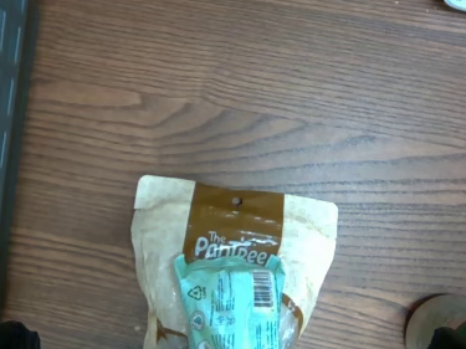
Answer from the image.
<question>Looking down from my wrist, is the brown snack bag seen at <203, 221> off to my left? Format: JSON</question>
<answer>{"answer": true}</answer>
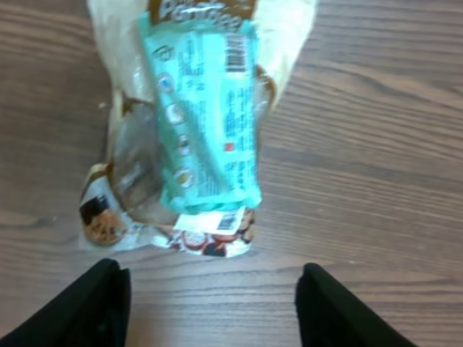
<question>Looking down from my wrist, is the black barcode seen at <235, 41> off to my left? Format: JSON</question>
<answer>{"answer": false}</answer>
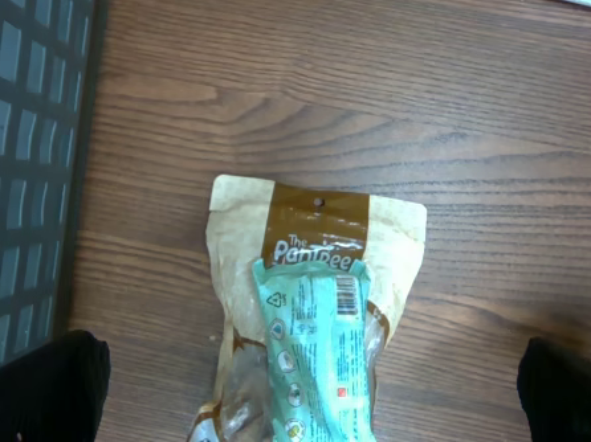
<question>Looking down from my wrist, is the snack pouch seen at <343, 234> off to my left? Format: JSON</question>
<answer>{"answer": false}</answer>
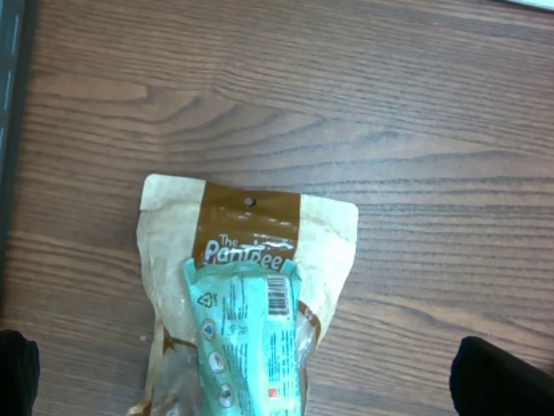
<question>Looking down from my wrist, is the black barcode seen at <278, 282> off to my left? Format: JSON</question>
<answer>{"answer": false}</answer>
